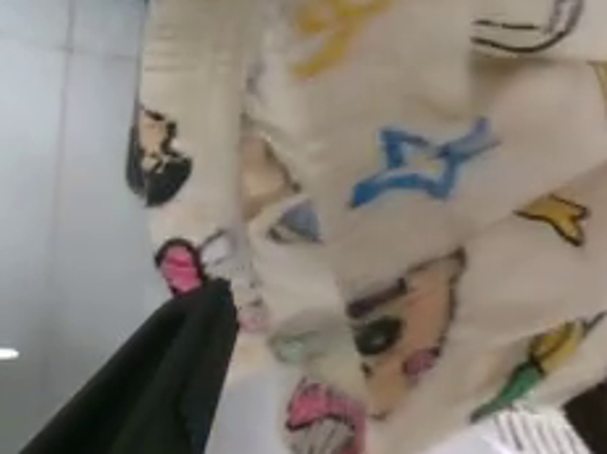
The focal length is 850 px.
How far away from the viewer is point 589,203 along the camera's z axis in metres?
0.156

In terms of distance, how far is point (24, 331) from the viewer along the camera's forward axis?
23.75 inches

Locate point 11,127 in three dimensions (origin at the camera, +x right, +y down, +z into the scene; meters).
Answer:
(-0.177, -0.060, 0.589)

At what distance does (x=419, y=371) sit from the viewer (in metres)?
0.150

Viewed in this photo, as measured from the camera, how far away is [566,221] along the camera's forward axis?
154 millimetres

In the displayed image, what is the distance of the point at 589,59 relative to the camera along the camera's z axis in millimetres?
151

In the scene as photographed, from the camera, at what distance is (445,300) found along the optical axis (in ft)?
0.483

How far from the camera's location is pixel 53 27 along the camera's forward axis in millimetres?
588

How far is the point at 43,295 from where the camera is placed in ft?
1.977

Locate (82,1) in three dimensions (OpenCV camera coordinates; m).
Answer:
(-0.133, -0.140, 0.590)

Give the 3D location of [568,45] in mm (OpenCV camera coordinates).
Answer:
(46, -32, 147)

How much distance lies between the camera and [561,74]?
0.147 meters
